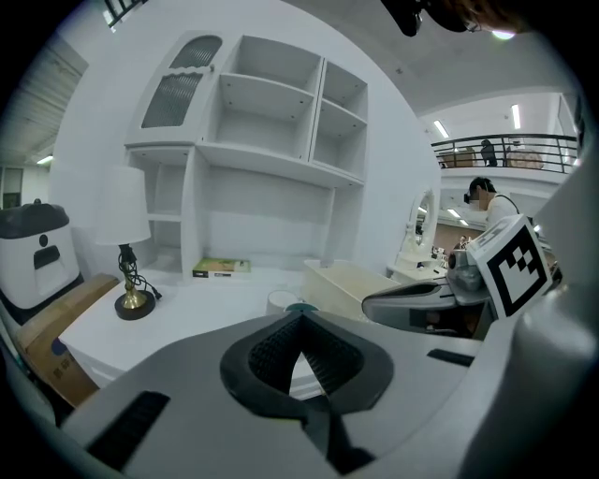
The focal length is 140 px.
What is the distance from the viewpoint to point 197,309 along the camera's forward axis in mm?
345

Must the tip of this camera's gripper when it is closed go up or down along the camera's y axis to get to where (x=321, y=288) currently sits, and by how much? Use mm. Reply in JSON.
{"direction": "down", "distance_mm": 92}

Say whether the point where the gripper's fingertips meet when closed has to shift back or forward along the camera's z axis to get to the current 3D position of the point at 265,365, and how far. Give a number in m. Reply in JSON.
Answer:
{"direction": "back", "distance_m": 0.051}

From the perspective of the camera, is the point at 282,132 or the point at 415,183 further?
the point at 415,183

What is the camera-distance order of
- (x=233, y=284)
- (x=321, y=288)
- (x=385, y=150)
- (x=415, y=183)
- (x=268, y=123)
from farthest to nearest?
(x=415, y=183)
(x=385, y=150)
(x=268, y=123)
(x=233, y=284)
(x=321, y=288)

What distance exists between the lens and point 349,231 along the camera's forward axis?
2.243ft

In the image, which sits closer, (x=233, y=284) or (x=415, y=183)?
(x=233, y=284)

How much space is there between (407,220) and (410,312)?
142.2 cm

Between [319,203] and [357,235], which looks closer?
[357,235]

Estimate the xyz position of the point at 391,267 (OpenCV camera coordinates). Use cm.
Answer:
(84.3, 23.7, 115.4)

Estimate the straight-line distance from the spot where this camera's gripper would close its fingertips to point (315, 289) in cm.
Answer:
35.4

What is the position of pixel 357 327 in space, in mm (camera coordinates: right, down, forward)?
(35, 53, 75)

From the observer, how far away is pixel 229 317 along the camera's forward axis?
35.1 centimetres

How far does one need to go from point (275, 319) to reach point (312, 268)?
0.378 metres

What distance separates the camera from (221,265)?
0.589 meters

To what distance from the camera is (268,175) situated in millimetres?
682

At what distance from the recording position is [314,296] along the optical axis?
44.9cm

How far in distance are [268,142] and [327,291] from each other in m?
0.736

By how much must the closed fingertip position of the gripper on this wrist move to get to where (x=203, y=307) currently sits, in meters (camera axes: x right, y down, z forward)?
(-0.302, 0.149, 0.251)

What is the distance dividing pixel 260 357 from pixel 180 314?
1.396 feet

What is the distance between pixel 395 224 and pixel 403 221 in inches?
5.62

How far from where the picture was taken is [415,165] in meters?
1.051

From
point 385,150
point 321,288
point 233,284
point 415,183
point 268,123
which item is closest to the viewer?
point 321,288

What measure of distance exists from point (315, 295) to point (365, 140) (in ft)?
2.357

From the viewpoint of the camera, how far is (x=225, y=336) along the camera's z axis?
2.47 inches

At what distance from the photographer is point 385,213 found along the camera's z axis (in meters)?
1.012

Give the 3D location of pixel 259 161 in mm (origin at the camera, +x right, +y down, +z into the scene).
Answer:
(-159, -317, 505)
